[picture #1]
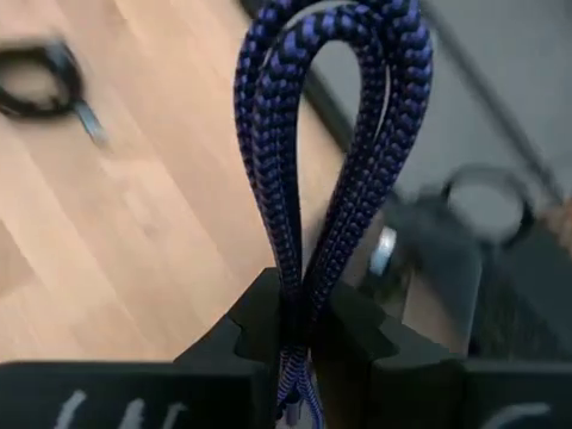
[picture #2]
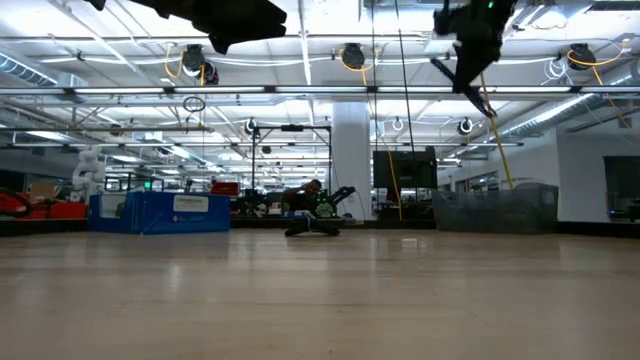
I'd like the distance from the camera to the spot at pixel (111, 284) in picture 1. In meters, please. 0.306
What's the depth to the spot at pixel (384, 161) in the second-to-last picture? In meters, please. 0.074
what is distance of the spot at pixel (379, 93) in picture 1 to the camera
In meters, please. 0.072
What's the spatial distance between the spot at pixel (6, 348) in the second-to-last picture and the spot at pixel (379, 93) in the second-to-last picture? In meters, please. 0.337
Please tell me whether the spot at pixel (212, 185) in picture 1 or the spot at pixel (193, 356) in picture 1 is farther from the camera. spot at pixel (212, 185) in picture 1
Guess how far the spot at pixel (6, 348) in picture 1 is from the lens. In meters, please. 0.277
